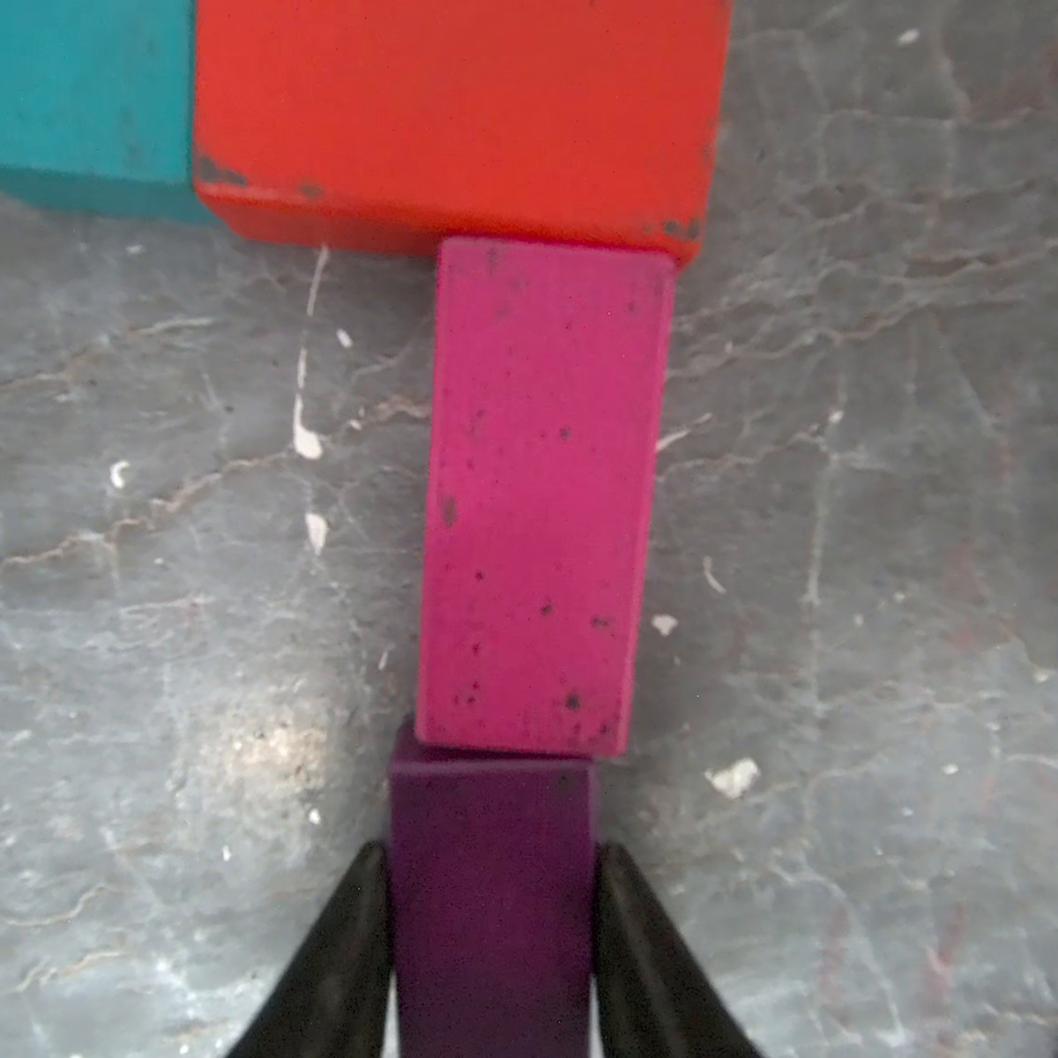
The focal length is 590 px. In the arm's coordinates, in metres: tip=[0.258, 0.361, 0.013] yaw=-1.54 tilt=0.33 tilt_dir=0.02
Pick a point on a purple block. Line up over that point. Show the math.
Purple block: pixel (495, 806)
Spot straight below the gripper: (504, 868)
Offset right in the image ~ -0.001 m
Offset up in the image ~ 0.018 m
Image right, in the arm's axes = (cos(yaw), sin(yaw)) = (cos(-1.54), sin(-1.54)) = (0.031, -1.000)
Image up, in the arm's axes = (-sin(yaw), cos(yaw)) = (1.000, 0.031)
Move = offset right * image right + offset up * image up = -0.001 * (0.031, -1.000) + 0.018 * (1.000, 0.031) = (0.018, 0.002) m
Goal = tip + move = (0.258, 0.361) + (0.018, 0.002) = (0.276, 0.363) m
Length of the move = sqrt(0.018**2 + 0.002**2) = 0.018 m
Already lined up (within 0.02 m)? 0.018 < 0.02, so yes
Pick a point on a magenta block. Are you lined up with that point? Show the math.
Magenta block: pixel (540, 496)
Spot straight below the gripper: (504, 868)
Offset right in the image ~ 0.004 m
Offset up in the image ~ 0.057 m
Image right, in the arm's axes = (cos(yaw), sin(yaw)) = (cos(-1.54), sin(-1.54)) = (0.031, -1.000)
Image up, in the arm's axes = (-sin(yaw), cos(yaw)) = (1.000, 0.031)
Move = offset right * image right + offset up * image up = 0.004 * (0.031, -1.000) + 0.057 * (1.000, 0.031) = (0.057, -0.002) m
Goal = tip + move = (0.258, 0.361) + (0.057, -0.002) = (0.315, 0.359) m
Length of the move = sqrt(0.057**2 + (-0.002)**2) = 0.057 m
Lined up (within 0.02 m)? 0.057 >= 0.02, so no
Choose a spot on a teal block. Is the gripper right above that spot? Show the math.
Teal block: pixel (63, 88)
Spot straight below the gripper: (504, 868)
Offset right in the image ~ -0.050 m
Offset up in the image ~ 0.099 m
Image right, in the arm's axes = (cos(yaw), sin(yaw)) = (cos(-1.54), sin(-1.54)) = (0.031, -1.000)
Image up, in the arm's axes = (-sin(yaw), cos(yaw)) = (1.000, 0.031)
Move = offset right * image right + offset up * image up = -0.050 * (0.031, -1.000) + 0.099 * (1.000, 0.031) = (0.097, 0.053) m
Goal = tip + move = (0.258, 0.361) + (0.097, 0.053) = (0.355, 0.414) m
Length of the move = sqrt(0.097**2 + 0.053**2) = 0.111 m
Lined up (within 0.02 m)? 0.111 >= 0.02, so no
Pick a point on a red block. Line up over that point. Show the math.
Red block: pixel (458, 111)
Spot straight below the gripper: (504, 868)
Offset right in the image ~ -0.006 m
Offset up in the image ~ 0.097 m
Image right, in the arm's axes = (cos(yaw), sin(yaw)) = (cos(-1.54), sin(-1.54)) = (0.031, -1.000)
Image up, in the arm's axes = (-sin(yaw), cos(yaw)) = (1.000, 0.031)
Move = offset right * image right + offset up * image up = -0.006 * (0.031, -1.000) + 0.097 * (1.000, 0.031) = (0.097, 0.009) m
Goal = tip + move = (0.258, 0.361) + (0.097, 0.009) = (0.355, 0.370) m
Length of the move = sqrt(0.097**2 + 0.009**2) = 0.097 m
Already lined up (within 0.02 m)? 0.097 >= 0.02, so no
